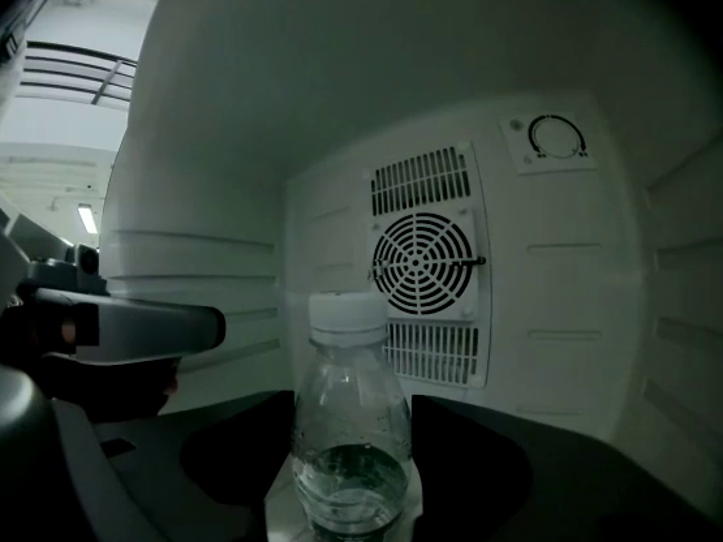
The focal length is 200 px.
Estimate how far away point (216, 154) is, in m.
0.156
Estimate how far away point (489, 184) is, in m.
0.114
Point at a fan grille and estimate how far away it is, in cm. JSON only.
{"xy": [420, 267], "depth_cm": 13.8}
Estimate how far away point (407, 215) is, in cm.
14.6
